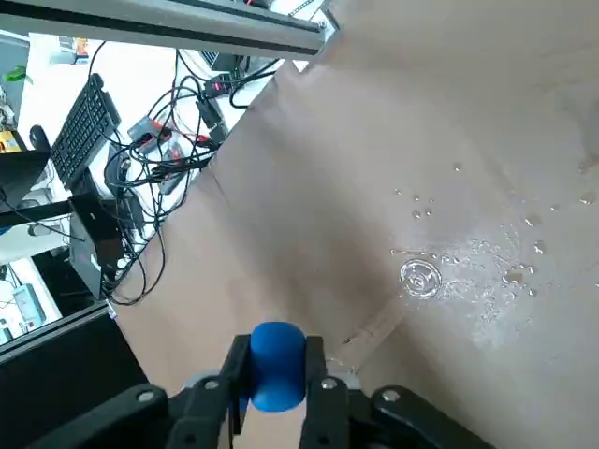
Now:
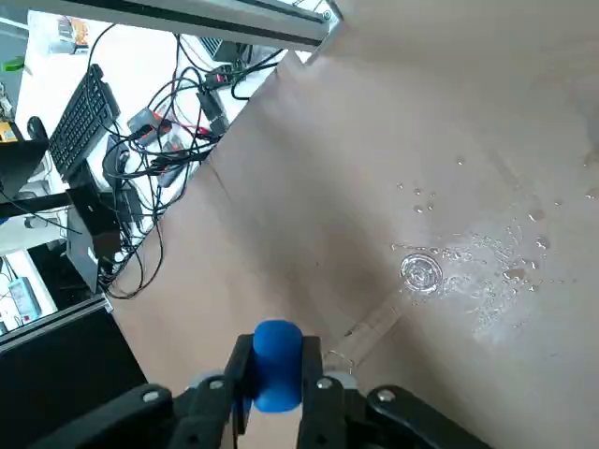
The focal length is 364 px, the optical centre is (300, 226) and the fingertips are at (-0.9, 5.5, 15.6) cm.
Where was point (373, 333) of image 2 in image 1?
[373, 339]
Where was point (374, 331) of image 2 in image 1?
[374, 337]
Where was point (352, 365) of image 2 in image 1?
[351, 372]
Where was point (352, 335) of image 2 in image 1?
[351, 342]
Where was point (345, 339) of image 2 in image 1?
[344, 346]
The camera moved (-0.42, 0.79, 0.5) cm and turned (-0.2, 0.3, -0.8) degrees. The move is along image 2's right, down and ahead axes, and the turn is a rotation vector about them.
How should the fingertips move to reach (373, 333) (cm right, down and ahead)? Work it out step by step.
Match in image 1: (373, 339)
Lens distortion: small
With the camera's turn undone = (373, 339) rotated by (0.2, -0.3, 0.8) degrees = (369, 338)
Disparity in y = 338 - 333 = 5 px, too small to triangulate
Depth ~ 39.0 cm
Right of the camera ~ 7.9 cm
Down from the camera ~ 11.6 cm
Offset = (right, down, depth) - fingertips = (7.9, 11.6, 39.0) - (-0.9, 5.5, 15.6) = (8.8, 6.1, 23.4) cm
Between the fingers? no
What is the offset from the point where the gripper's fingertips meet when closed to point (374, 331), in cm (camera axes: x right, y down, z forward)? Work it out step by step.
Match in image 1: (374, 337)
Lens distortion: small
With the camera's turn undone = (374, 337) rotated by (0.2, -0.3, 0.8) degrees = (370, 337)
Disparity in y = 337 - 331 = 6 px, too small to triangulate
Depth ~ 39.4 cm
Right of the camera ~ 8.1 cm
Down from the camera ~ 11.5 cm
Offset = (right, down, depth) - fingertips = (8.1, 11.5, 39.4) - (-0.9, 5.5, 15.6) = (9.0, 6.0, 23.8) cm
Between the fingers? no
